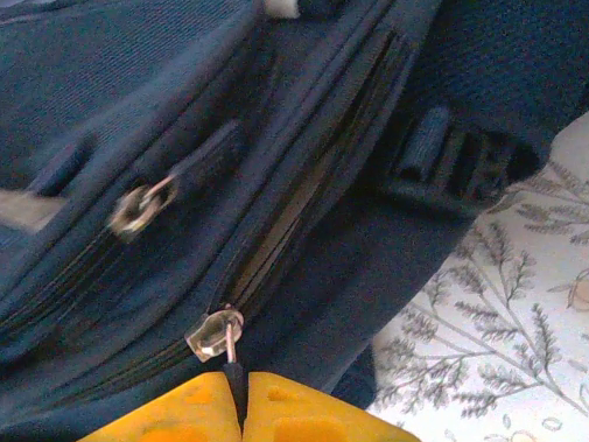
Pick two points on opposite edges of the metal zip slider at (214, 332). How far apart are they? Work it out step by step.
Actual size: about 1.0 cm
Edges: (214, 313), (215, 356)
Size in the image = sqrt((215 - 214)^2 + (356 - 313)^2) = 43 px
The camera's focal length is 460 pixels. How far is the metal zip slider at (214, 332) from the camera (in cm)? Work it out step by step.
Depth = focal length * actual size / size in the image = 460 * 1.0 / 43 = 10.7 cm
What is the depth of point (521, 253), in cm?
20.4
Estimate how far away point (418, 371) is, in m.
0.21
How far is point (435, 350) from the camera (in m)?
0.21
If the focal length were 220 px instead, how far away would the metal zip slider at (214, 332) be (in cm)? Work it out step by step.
Depth = focal length * actual size / size in the image = 220 * 1.0 / 43 = 5.1 cm
